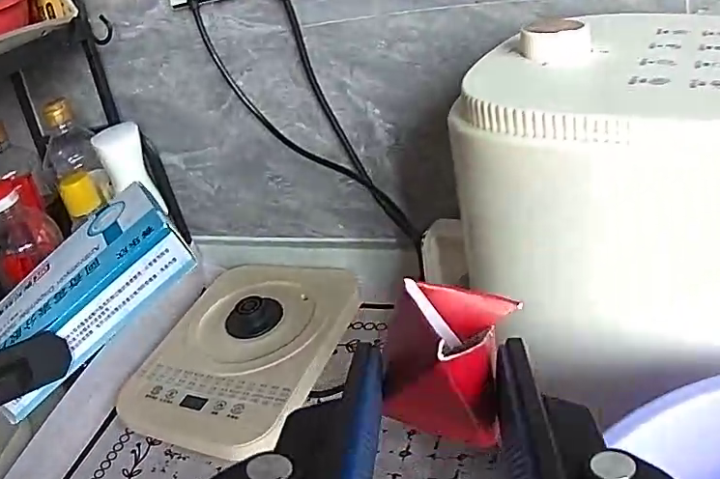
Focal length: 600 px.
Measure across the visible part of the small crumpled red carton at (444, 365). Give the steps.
Actual size: about 3.4 cm
Endpoints: (433, 435), (457, 285)
Size in pixels = sqrt((457 - 433)^2 + (435 - 285)^2) = 152 px
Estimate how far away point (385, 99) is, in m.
0.491
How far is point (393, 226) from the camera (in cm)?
55.3
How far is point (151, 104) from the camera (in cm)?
55.7
